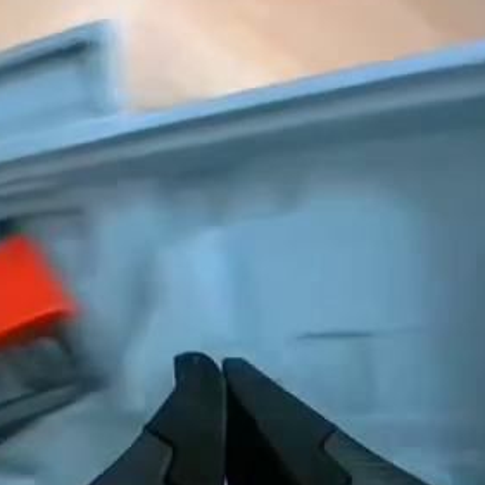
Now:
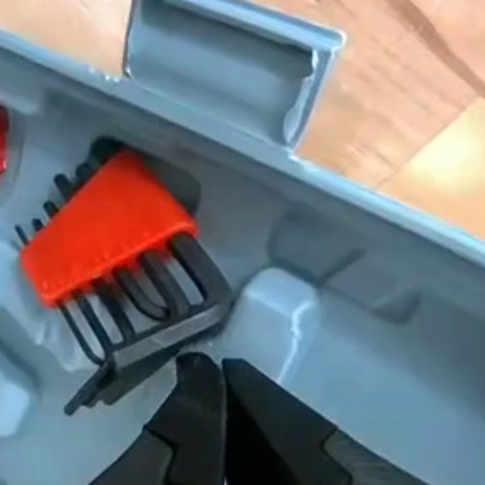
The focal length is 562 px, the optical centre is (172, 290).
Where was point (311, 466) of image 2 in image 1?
on the gripper
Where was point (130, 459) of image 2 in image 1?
on the gripper
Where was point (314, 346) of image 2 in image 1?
out of view
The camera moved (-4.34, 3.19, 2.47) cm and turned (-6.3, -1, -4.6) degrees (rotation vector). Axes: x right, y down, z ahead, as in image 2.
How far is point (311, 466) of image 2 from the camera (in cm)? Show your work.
In image 1: it moves with the camera, so can't triangulate
Estimated depth ≈ 6.4 cm
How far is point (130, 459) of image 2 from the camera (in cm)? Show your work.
In image 1: it moves with the camera, so can't triangulate
Estimated depth ≈ 6.5 cm
